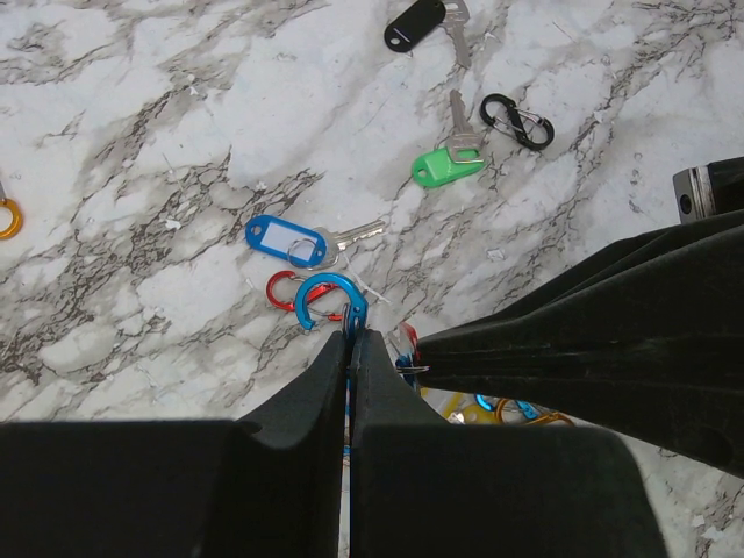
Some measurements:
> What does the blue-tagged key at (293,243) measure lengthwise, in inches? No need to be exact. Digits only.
2
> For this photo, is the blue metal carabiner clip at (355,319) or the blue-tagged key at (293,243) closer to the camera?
blue metal carabiner clip
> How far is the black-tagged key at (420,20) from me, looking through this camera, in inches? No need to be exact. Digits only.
12
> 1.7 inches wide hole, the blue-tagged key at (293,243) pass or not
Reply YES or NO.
YES
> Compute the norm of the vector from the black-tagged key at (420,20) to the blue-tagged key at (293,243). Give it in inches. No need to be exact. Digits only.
7
